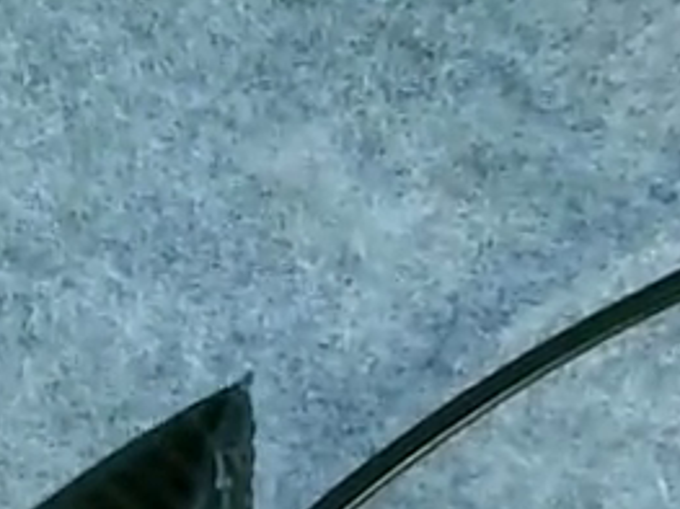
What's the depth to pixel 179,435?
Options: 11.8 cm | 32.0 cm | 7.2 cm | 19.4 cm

11.8 cm

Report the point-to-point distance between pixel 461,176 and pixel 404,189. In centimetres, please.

0.8 cm.

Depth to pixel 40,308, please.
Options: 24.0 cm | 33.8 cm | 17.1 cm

17.1 cm

